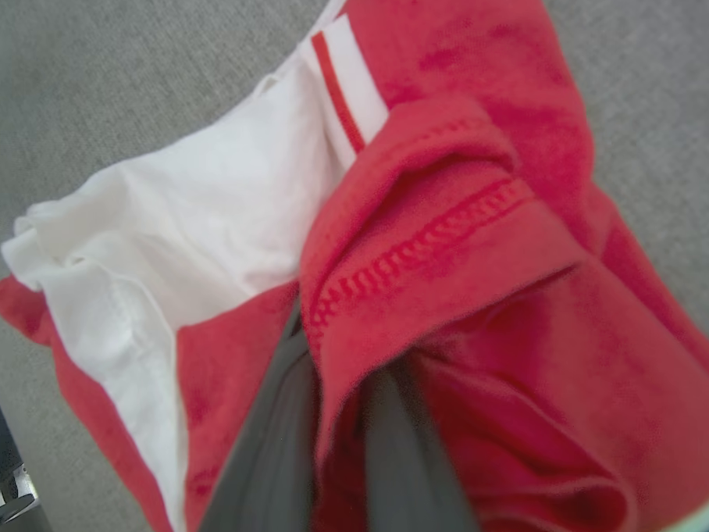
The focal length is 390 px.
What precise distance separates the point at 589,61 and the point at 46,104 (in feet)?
0.59

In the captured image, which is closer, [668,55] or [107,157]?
[668,55]

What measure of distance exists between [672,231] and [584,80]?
0.144 ft

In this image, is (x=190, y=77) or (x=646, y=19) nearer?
(x=646, y=19)

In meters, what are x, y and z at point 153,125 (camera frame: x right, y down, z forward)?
(-0.067, -0.047, 0.122)

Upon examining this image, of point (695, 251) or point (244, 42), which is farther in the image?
point (244, 42)

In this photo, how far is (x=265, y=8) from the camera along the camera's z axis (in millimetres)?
116

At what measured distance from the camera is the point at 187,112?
4.71 inches

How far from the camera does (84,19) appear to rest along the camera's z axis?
129 mm

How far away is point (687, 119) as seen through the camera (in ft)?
0.31

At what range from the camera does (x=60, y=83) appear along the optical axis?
13.0cm

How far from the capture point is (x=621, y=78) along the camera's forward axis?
0.10 m

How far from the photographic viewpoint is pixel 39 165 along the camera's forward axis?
134mm

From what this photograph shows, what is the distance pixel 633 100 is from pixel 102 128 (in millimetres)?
162

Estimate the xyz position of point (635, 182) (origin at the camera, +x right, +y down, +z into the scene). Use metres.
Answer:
(0.069, -0.021, 0.095)

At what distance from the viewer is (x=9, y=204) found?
0.463 feet

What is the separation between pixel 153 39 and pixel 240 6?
33 mm

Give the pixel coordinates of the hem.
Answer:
(429, 245)
